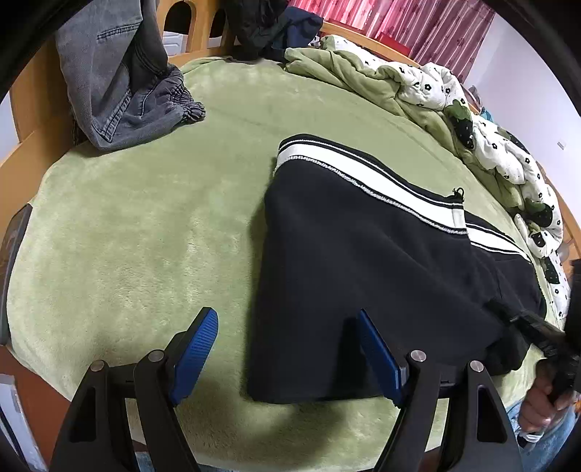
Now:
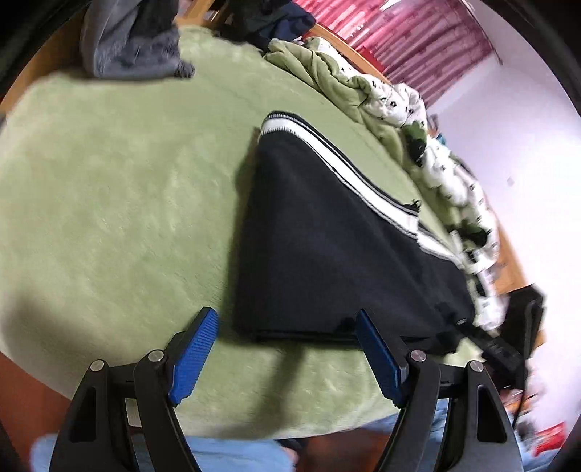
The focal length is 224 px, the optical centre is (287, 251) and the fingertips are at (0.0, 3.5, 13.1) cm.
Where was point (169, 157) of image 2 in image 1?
[183, 220]
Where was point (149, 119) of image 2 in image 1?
[161, 182]
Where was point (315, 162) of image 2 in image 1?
[335, 181]
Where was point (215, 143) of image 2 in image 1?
[232, 189]
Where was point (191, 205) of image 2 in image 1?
[208, 270]
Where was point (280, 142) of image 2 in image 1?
[293, 171]
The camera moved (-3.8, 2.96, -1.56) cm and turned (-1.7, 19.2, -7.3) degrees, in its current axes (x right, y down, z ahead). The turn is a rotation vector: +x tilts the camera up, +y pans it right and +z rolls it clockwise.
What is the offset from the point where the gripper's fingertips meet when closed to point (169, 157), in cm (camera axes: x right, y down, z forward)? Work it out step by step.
Match in image 1: (183, 220)
Lens distortion: too large to triangulate
Depth by eye ≈ 14.3 cm
Right of the camera ≈ -9.1 cm
Down from the camera ≈ -7.3 cm
From the fingertips = (right, down, depth) - fingertips = (-9.1, -7.3, 14.3) - (0.0, 3.5, 13.1) = (-9.1, -10.8, 1.2) cm
Between the fingers? no
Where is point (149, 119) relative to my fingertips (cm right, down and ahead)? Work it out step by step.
Match in image 1: (161, 182)
Lens distortion: too large to triangulate
Depth by eye ≈ 14.4 cm
Right of the camera ≈ -12.2 cm
Down from the camera ≈ -11.7 cm
From the fingertips = (right, down, depth) - fingertips = (-12.2, -11.7, 14.4) - (0.0, 3.5, 13.1) = (-12.2, -15.2, 1.3) cm
Between the fingers? no
